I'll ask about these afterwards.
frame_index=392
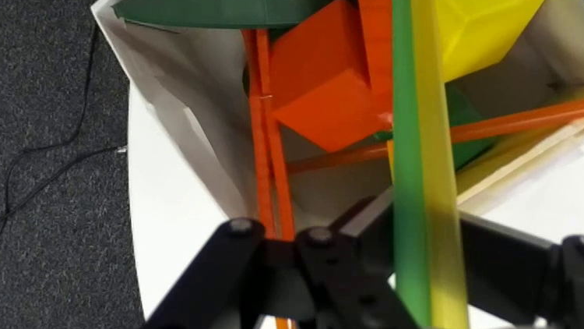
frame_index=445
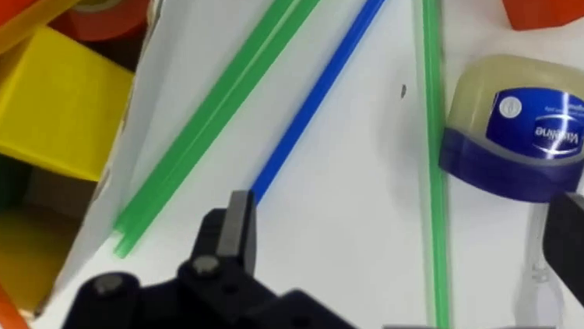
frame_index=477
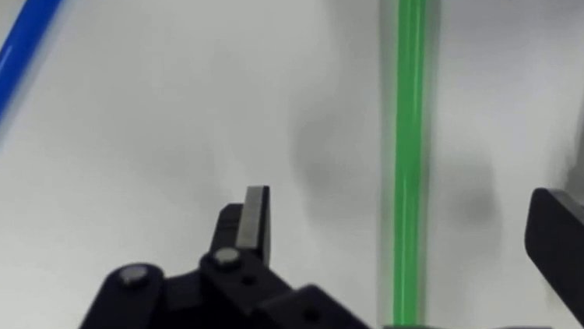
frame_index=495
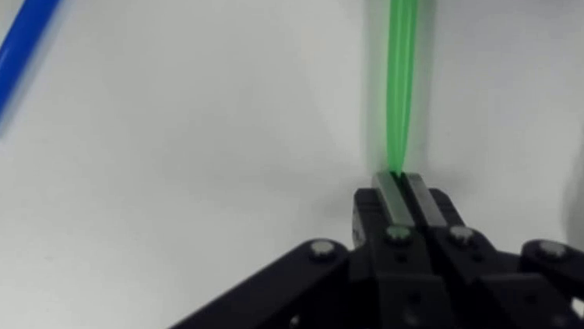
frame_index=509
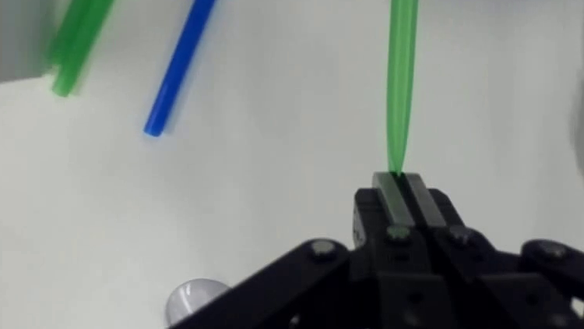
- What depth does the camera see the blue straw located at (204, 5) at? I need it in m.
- about 0.24 m
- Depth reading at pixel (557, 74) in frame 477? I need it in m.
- about 0.16 m
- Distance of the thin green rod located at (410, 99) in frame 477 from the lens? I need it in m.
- about 0.16 m
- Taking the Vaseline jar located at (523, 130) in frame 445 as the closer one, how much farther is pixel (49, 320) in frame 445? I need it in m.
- about 0.06 m
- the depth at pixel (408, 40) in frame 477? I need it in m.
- about 0.16 m
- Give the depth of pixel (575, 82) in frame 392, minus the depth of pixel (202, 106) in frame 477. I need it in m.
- 0.11 m
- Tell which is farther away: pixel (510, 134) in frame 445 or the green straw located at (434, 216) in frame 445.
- the green straw located at (434, 216) in frame 445
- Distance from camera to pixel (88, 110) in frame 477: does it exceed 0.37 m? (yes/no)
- no
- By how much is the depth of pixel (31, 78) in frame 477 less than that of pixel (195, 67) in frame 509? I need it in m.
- 0.08 m
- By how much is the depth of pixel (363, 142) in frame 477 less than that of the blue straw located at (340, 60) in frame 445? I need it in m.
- 0.12 m
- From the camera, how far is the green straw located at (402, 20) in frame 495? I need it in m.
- about 0.16 m
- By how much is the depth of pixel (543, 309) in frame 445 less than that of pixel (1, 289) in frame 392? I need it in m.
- 1.00 m
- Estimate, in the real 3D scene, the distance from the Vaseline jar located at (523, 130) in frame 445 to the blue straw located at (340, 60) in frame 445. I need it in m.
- about 0.10 m
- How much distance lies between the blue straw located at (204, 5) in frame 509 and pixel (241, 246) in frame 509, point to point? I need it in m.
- about 0.12 m
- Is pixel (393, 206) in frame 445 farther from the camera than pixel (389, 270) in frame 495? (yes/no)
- yes
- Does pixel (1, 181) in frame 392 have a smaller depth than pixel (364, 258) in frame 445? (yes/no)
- no
